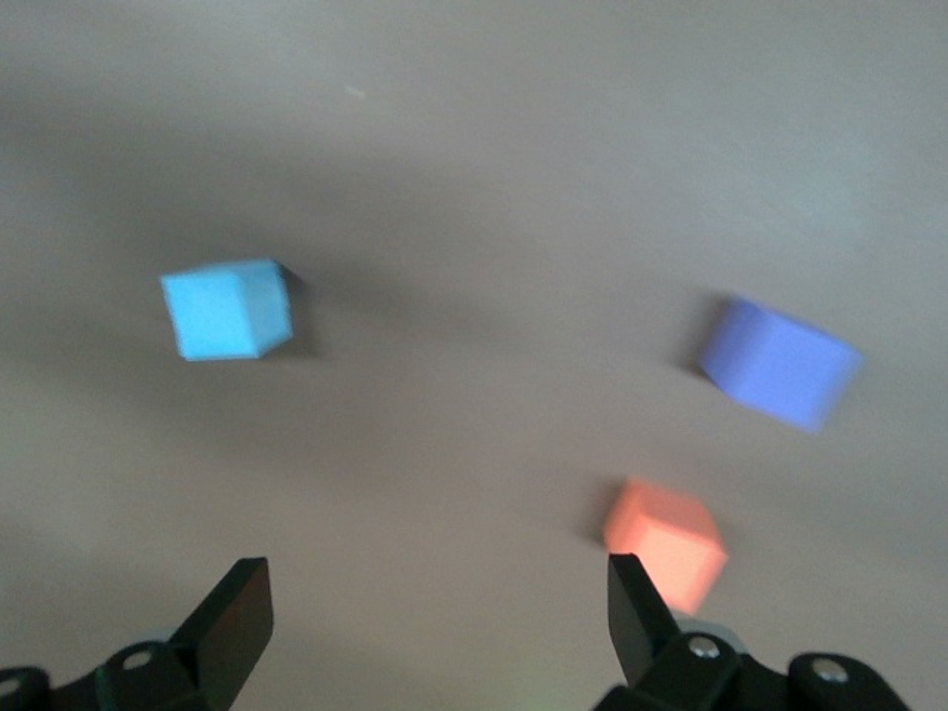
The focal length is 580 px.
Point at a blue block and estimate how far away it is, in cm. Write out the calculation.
Location: (228, 310)
Edges: (172, 319), (288, 304)
Size in the image = sqrt((288 - 172)^2 + (319 - 304)^2) = 117 px
Actual size ≈ 8.4 cm
Distance from the camera = focal length * actual size / size in the image = 580 * 8.4 / 117 = 41.6 cm
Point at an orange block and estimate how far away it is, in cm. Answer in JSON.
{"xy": [659, 525], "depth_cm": 41.5}
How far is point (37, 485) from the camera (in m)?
0.547
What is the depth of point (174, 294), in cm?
39.8
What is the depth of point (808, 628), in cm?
48.9
